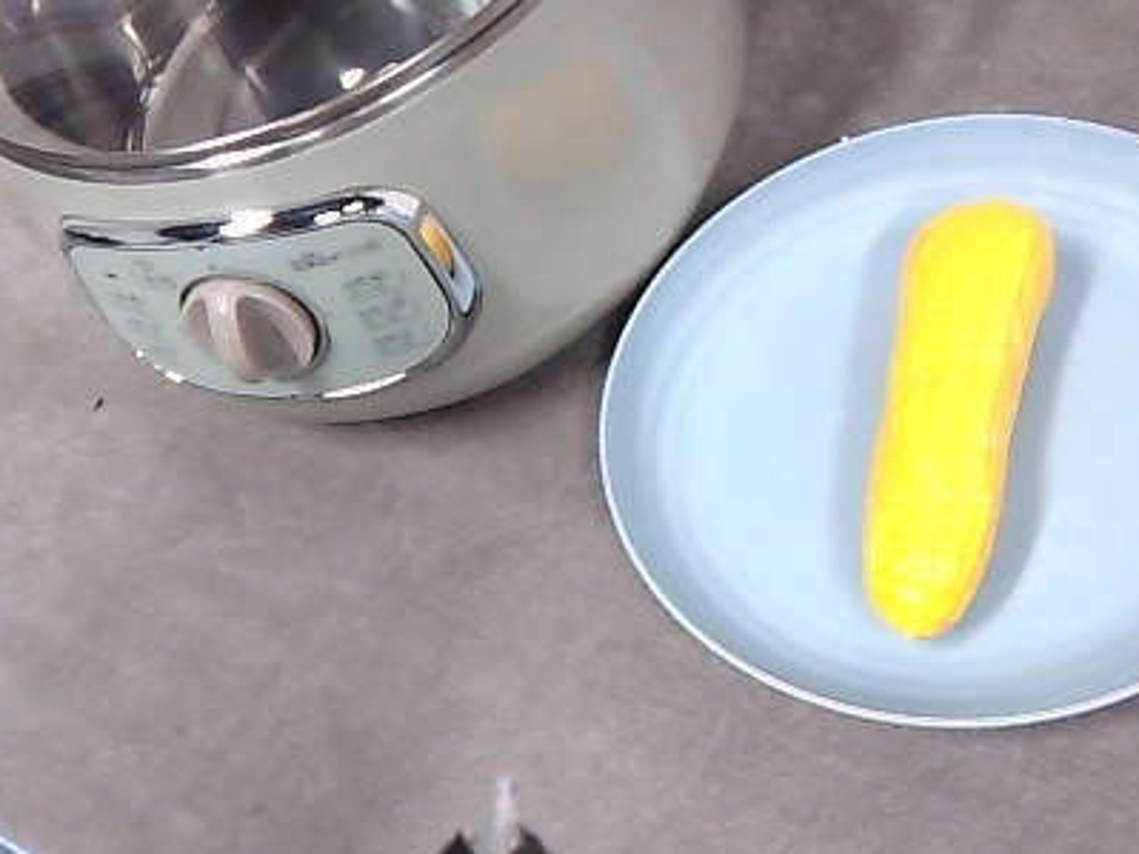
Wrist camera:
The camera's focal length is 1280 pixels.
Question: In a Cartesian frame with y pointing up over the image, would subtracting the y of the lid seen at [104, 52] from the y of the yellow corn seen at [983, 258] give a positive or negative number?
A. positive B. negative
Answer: B

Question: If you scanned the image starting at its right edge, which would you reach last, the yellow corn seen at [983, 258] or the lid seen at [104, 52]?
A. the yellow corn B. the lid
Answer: B

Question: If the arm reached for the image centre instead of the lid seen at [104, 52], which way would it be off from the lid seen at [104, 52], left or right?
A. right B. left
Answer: A

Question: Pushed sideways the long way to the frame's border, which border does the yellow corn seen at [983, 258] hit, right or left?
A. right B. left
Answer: B

